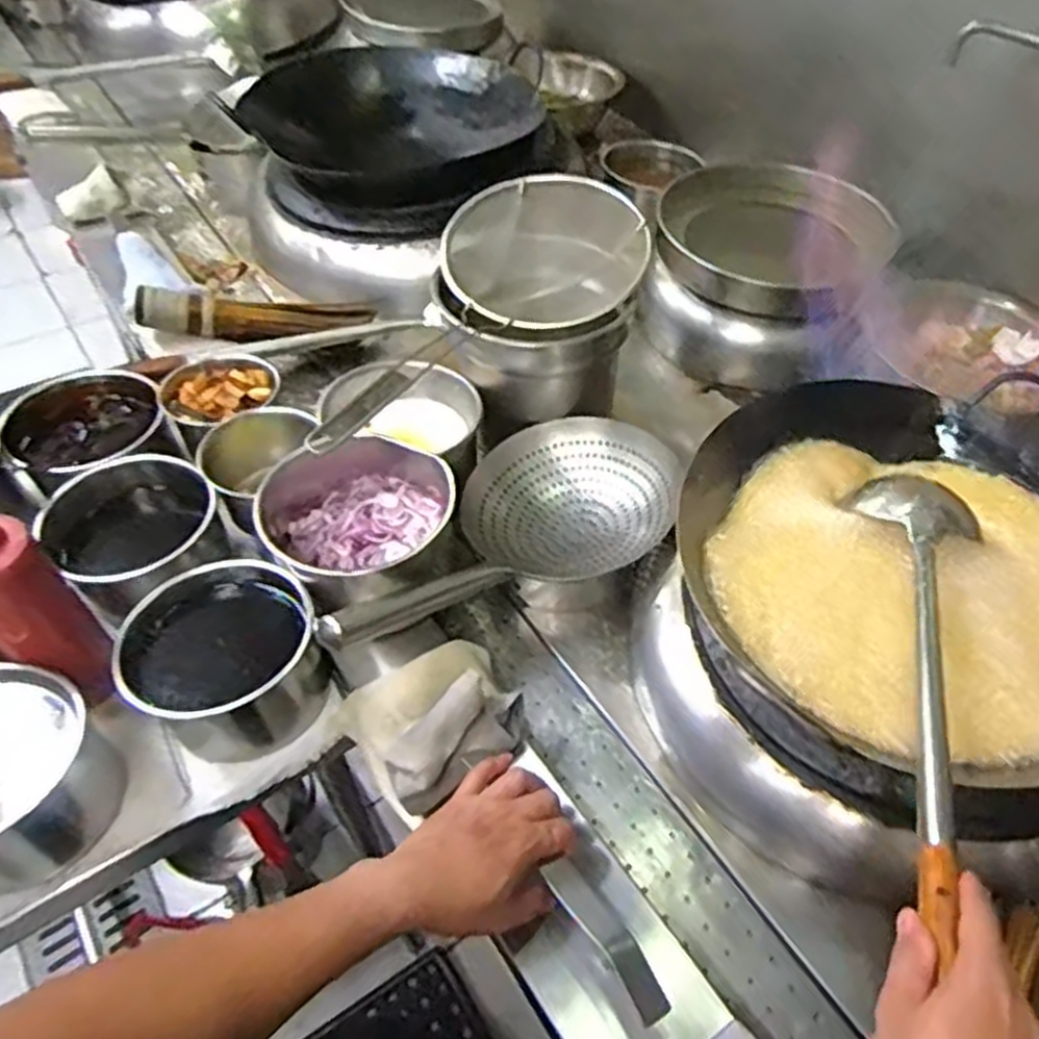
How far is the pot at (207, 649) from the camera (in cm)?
74.0
